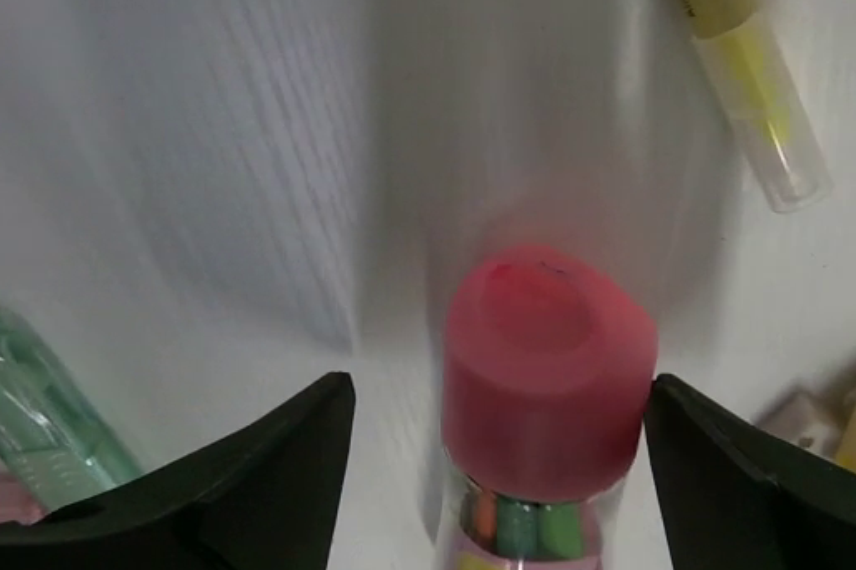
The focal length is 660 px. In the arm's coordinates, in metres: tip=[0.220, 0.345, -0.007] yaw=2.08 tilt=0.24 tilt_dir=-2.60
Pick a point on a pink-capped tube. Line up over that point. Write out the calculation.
Pink-capped tube: at (546, 361)
Where the gripper would land: (496, 382)
Gap right in the picture ≈ 0.009 m
Gap up in the picture ≈ 0.025 m
Picture right, in the arm's axes = (cos(yaw), sin(yaw)) = (cos(2.08), sin(2.08)) = (-0.487, 0.873)
Picture up, in the arm's axes = (-sin(yaw), cos(yaw)) = (-0.873, -0.487)
Move = gap right × picture right + gap up × picture up = 0.009 × (-0.487, 0.873) + 0.025 × (-0.873, -0.487) = (-0.026, -0.004) m
New position = tip + move = (0.220, 0.345) + (-0.026, -0.004) = (0.194, 0.341) m
Length of the move = √((-0.026)² + (-0.004)²) = 0.026 m
Lined up already (within 0.02 m)? 0.026 ≥ 0.02, so no
